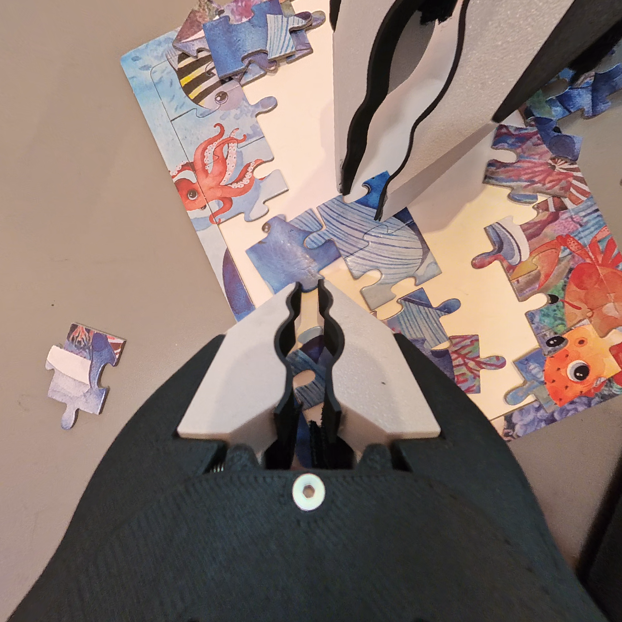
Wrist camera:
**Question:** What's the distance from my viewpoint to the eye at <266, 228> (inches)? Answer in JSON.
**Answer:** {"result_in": 6.1}

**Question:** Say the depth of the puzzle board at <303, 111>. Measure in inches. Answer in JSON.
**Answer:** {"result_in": 6.1}

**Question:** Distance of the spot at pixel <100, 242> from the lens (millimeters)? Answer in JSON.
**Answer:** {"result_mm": 158}

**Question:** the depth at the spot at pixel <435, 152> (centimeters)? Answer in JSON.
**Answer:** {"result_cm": 10.2}

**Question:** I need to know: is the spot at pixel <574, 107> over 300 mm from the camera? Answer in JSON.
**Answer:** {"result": false}

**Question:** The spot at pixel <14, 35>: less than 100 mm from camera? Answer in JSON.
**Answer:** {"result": false}

